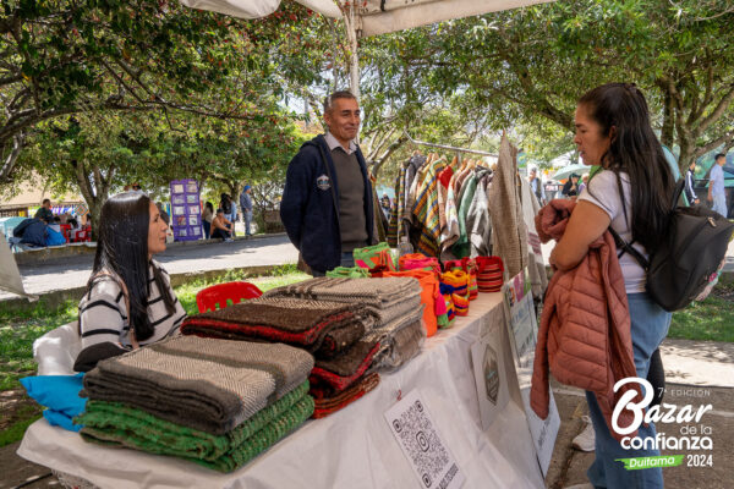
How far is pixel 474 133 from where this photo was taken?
9039 millimetres

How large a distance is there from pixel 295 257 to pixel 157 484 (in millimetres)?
11663

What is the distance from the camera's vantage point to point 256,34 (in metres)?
5.68

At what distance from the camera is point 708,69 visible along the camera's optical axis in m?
6.41

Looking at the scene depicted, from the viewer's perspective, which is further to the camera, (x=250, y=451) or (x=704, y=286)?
(x=704, y=286)

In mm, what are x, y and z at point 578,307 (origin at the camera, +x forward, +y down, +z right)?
(1884, 237, 794)

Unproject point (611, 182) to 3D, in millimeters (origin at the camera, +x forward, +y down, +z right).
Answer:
(1879, -232, 916)

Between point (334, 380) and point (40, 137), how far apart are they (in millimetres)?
19003

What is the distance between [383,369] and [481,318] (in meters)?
0.82

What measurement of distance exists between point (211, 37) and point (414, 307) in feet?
14.3

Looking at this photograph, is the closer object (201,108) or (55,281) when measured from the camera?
(201,108)

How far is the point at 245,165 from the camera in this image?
22.7m

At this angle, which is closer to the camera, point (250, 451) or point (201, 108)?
point (250, 451)

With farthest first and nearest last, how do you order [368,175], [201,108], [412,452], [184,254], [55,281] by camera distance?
1. [184,254]
2. [55,281]
3. [201,108]
4. [368,175]
5. [412,452]

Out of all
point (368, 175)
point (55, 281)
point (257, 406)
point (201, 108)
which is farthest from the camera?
point (55, 281)

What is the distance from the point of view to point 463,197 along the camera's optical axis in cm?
353

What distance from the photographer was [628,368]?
186 cm

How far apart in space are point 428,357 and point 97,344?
1118mm

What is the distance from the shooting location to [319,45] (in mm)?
8477

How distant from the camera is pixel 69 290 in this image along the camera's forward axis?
839 centimetres

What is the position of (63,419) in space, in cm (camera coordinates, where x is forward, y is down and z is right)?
(129, 45, -79)

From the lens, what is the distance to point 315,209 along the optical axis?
10.7 ft

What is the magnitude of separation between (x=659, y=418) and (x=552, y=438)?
83 centimetres
